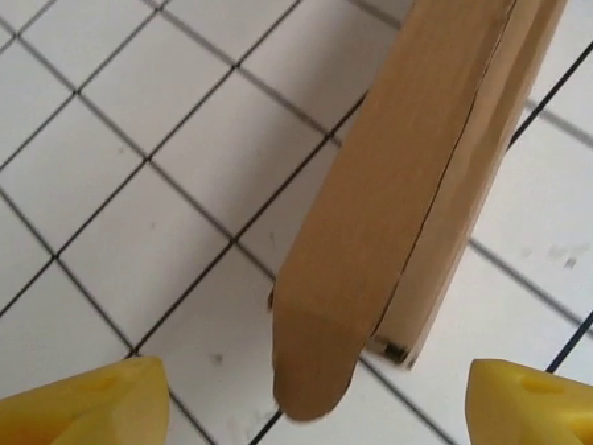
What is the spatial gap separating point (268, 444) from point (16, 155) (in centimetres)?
30.6

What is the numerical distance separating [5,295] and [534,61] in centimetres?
38.5

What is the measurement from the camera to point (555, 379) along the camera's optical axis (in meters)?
0.081

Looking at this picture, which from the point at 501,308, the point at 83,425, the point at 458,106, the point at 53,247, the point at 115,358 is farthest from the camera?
the point at 53,247

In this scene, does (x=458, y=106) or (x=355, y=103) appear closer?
(x=458, y=106)

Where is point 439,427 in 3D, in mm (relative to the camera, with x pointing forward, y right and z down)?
(302, 81, 116)

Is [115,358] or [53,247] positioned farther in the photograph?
[53,247]

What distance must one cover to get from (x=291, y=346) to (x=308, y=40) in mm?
286

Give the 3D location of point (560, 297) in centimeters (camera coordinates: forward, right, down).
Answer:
(30.5, 15.5, 4.4)

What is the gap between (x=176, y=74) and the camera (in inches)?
16.38

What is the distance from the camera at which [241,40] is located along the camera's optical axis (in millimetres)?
411

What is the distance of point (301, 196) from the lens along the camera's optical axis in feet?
1.187

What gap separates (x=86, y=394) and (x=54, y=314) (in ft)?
1.106

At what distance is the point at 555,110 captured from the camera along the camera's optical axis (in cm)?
33.6

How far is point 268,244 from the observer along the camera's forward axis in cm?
35.7

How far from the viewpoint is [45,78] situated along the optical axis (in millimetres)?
448

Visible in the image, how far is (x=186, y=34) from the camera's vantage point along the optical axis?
42.5 cm

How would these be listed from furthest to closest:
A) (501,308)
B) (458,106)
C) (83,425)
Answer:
(501,308), (458,106), (83,425)

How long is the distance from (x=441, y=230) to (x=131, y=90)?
12.94 inches

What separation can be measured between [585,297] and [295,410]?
20.9 cm

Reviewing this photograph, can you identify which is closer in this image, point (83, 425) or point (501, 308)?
point (83, 425)

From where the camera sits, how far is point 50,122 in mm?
432

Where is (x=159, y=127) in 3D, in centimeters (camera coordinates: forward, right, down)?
(40.5, -10.7, -7.4)
